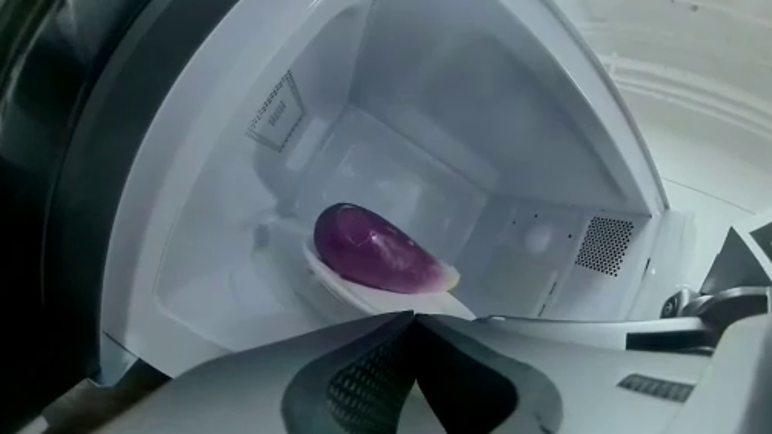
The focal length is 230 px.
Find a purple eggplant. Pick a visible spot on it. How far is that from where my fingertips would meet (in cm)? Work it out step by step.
Where the fingertips would meet: at (436, 300), depth ≈ 11.0 cm
Purple eggplant: at (356, 242), depth ≈ 13.6 cm
Ahead = object depth − fingertip depth = 13.6 − 11.0 = 2.6 cm
Right of the fingertips ≈ -4.7 cm
Down from the fingertips ≈ -2.4 cm
Straight-line distance = √(ahead² + right² + down²) = √(2.6² + (-4.7)² + (-2.4)²) = 5.9 cm
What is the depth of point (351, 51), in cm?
15.5
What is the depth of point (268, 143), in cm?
18.4
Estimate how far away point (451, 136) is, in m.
0.291
